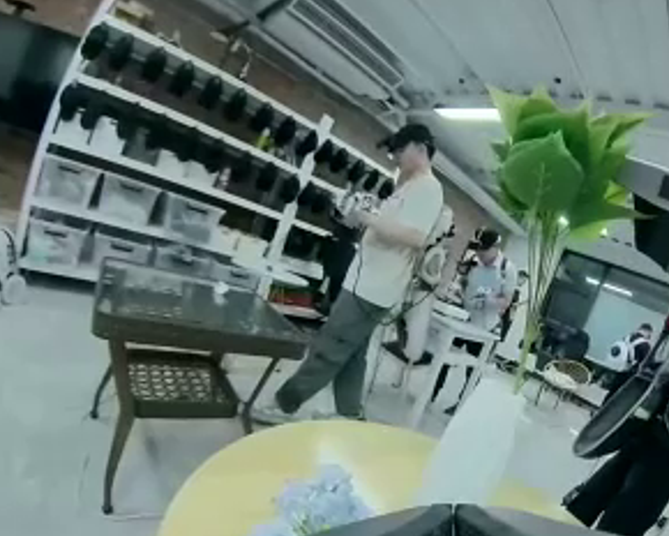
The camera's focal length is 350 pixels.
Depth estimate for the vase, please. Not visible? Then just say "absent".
0.27 meters
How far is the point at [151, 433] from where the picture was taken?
1.40 meters
